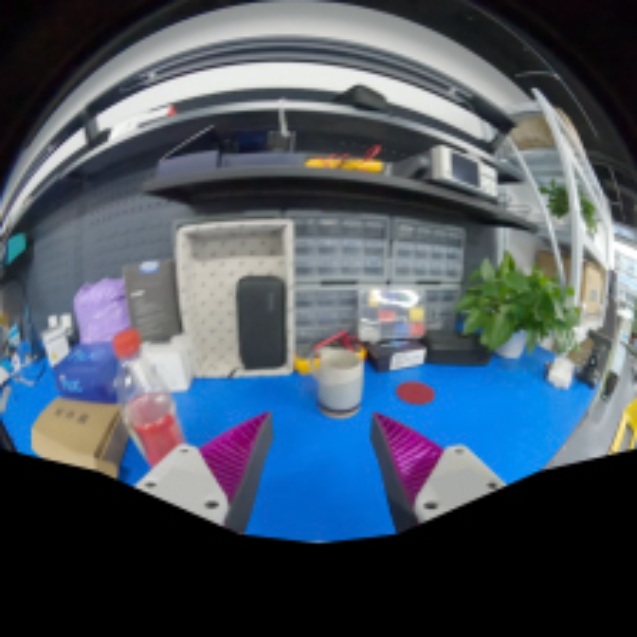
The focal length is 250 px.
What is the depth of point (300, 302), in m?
0.631
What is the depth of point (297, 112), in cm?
46.0
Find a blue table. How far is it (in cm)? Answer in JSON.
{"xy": [314, 490], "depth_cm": 27.1}
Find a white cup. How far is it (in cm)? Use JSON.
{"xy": [342, 382], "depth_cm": 40.4}
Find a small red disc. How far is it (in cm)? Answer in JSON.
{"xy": [416, 391], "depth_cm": 50.1}
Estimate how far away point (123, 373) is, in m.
0.170
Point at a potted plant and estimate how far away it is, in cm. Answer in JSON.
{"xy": [521, 305], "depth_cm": 50.3}
